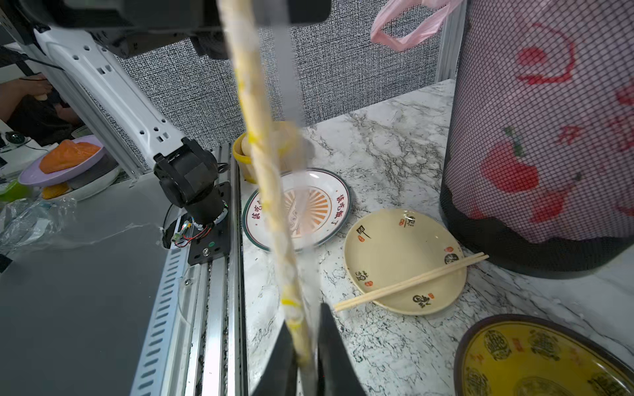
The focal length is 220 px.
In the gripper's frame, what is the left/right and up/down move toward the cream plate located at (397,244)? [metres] Right: 0.132 metres, then down: 0.127 metres
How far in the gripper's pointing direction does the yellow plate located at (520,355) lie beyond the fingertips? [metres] 0.066 metres
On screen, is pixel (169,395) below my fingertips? Yes
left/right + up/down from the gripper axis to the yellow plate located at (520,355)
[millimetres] Right: 206 millimetres, then down: 142 millimetres
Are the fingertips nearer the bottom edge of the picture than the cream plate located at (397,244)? Yes
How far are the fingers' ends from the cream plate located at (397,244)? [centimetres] 27.6 centimetres
